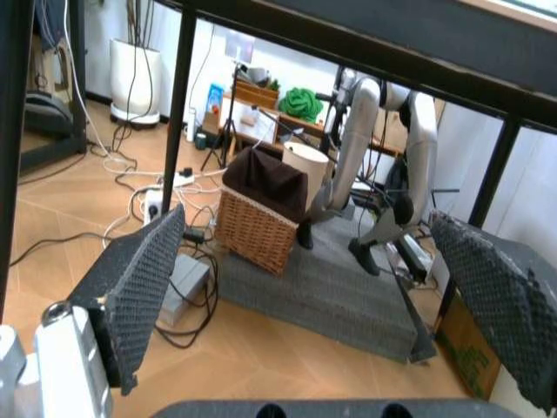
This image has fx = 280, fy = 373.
- How long is the wicker basket from one end to the other (cm)? No need to be exact. Number only.
= 29
- Does the wicker basket measure wider than 40 centimetres across?
= No
- i need the depth for the wicker basket
In cm, please. No need to be exact. Number only.
= 107
